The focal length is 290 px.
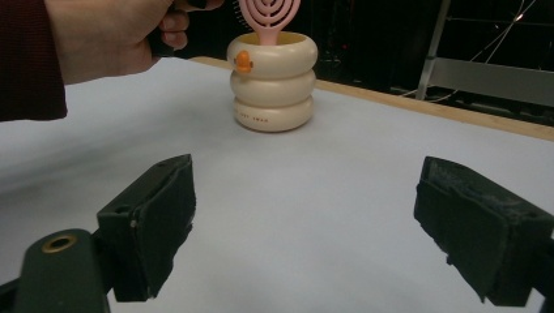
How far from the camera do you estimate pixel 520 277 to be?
0.06 m

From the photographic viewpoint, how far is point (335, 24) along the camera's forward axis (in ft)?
5.63

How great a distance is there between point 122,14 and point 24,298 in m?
0.22

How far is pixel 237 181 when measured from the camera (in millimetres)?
264

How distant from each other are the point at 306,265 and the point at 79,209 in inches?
7.55

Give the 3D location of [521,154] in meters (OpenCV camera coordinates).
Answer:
(0.255, -0.002, 0.293)

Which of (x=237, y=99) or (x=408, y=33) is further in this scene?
(x=408, y=33)

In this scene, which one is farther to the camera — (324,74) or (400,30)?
(324,74)

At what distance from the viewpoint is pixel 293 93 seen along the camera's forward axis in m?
0.31

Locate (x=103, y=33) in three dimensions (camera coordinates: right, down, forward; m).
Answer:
(-0.129, -0.092, 0.211)

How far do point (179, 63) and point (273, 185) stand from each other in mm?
452

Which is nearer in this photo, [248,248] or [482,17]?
[248,248]

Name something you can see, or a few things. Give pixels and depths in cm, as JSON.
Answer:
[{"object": "cup", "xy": [273, 81], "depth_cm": 30.3}]

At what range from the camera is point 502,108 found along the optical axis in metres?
1.75

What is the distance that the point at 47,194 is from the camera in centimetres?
25.0

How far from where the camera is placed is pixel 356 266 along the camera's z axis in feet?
0.61

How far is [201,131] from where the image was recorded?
1.139 ft

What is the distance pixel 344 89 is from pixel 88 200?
0.42 metres
